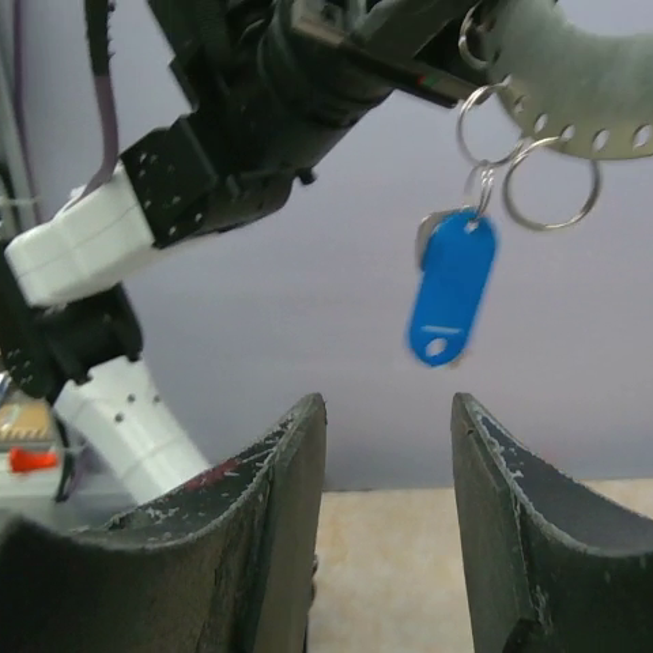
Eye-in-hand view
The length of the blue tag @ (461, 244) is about 4.9 centimeters.
